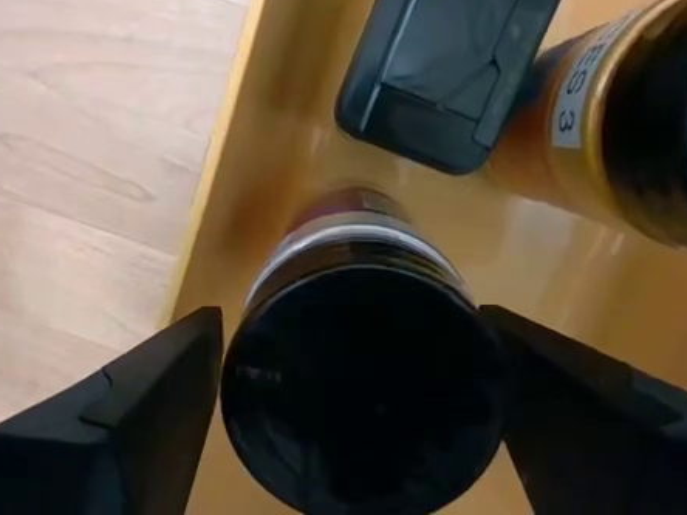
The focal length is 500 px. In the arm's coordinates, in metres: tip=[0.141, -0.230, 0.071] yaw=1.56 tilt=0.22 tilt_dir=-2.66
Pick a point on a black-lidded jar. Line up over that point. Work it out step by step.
Black-lidded jar: at (359, 364)
Spot straight below the gripper: (350, 324)
Gap right in the picture ≈ 0.002 m
Gap up in the picture ≈ 0.004 m
Picture right, in the arm's axes = (cos(yaw), sin(yaw)) = (cos(1.56), sin(1.56)) = (0.011, 1.000)
Picture up, in the arm's axes = (-sin(yaw), cos(yaw)) = (-1.000, 0.011)
Move = gap right * picture right + gap up * picture up = 0.002 * (0.011, 1.000) + 0.004 * (-1.000, 0.011) = (-0.004, 0.002) m
Target = tip + move = (0.141, -0.230) + (-0.004, 0.002) = (0.137, -0.228) m
Length of the move = sqrt((-0.004)^2 + 0.002^2) = 0.004 m
Already lined up (within 0.02 m)? 0.004 < 0.02, so yes
